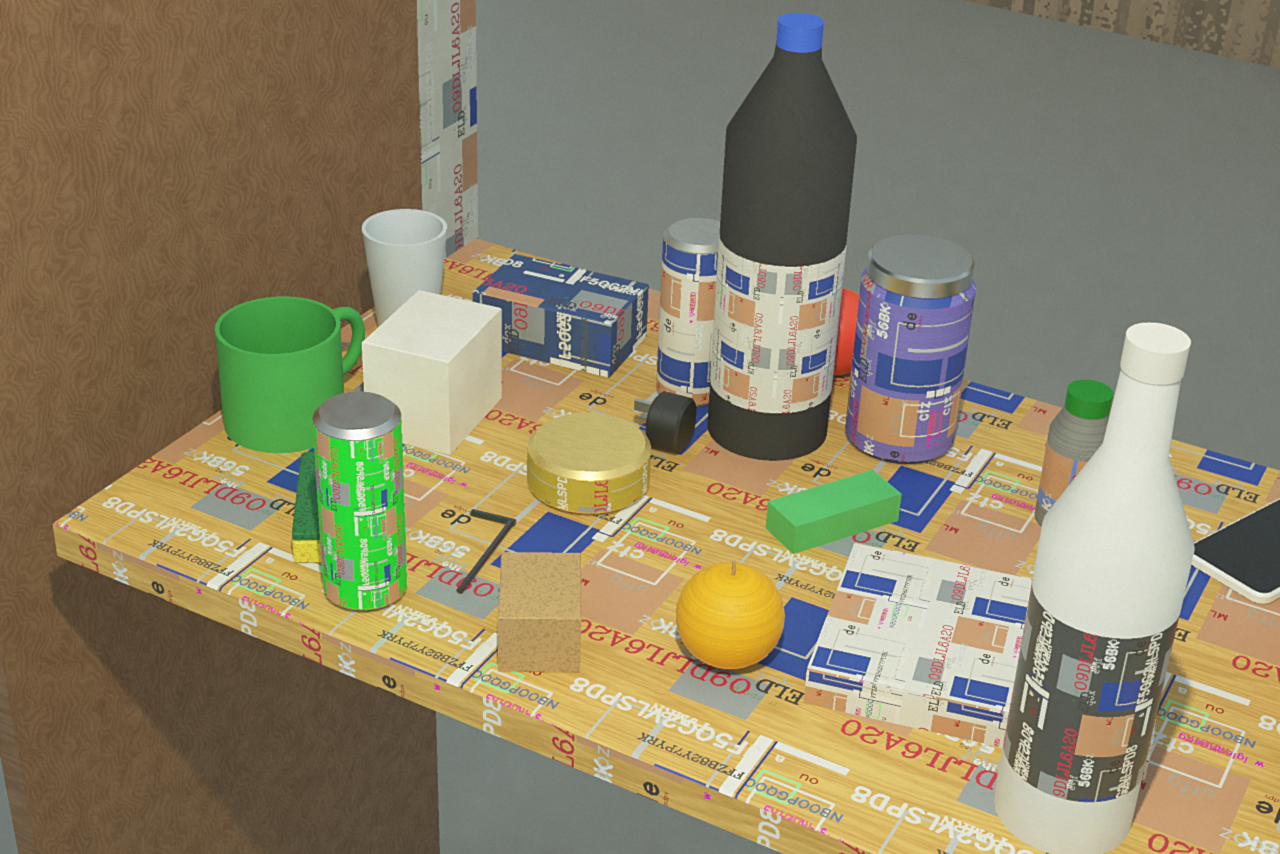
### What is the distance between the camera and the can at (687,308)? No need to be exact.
137 cm or so.

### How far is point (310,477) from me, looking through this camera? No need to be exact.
128 cm, roughly.

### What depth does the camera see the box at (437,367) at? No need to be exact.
Around 132 cm.

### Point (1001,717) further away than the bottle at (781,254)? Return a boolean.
False

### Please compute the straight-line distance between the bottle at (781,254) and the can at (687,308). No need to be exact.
Approximately 12 cm.

